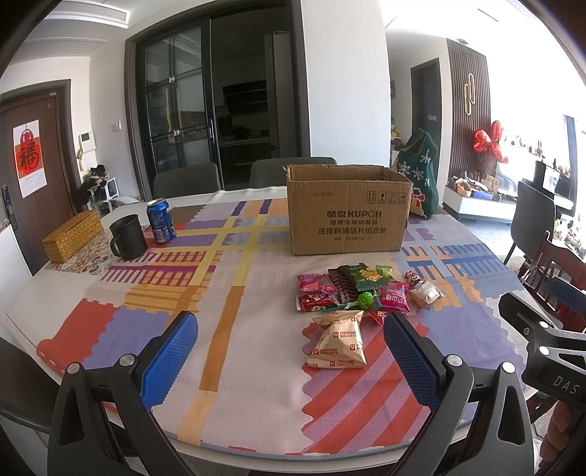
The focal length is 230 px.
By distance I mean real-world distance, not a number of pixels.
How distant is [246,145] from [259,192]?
9.453 ft

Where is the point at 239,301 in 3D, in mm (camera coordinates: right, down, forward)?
(-80, 83, 342)

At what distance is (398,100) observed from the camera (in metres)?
3.073

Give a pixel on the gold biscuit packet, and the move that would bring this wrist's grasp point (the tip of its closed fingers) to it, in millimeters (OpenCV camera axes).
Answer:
(337, 344), offset (54, 74, 106)

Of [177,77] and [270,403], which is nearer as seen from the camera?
[270,403]

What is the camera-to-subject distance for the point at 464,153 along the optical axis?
1.928 metres

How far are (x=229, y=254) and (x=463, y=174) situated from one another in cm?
282.5

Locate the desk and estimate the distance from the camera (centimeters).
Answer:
(234, 330), 29.3 centimeters

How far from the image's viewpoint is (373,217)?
1.292 ft

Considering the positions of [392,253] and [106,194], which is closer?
[392,253]

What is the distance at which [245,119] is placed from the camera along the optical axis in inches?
131.30

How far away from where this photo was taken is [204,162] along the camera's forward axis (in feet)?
5.567

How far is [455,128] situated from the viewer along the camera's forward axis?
1807 mm

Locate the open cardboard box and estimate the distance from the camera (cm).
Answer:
(348, 216), 39.5 cm

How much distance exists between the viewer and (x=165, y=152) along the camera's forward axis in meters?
1.651

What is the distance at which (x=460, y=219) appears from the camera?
206.7cm

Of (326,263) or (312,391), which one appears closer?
(312,391)

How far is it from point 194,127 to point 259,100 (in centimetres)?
214.5

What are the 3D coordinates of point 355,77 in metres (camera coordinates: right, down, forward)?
(0.451, -1.198, 1.184)

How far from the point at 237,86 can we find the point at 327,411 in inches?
157.87
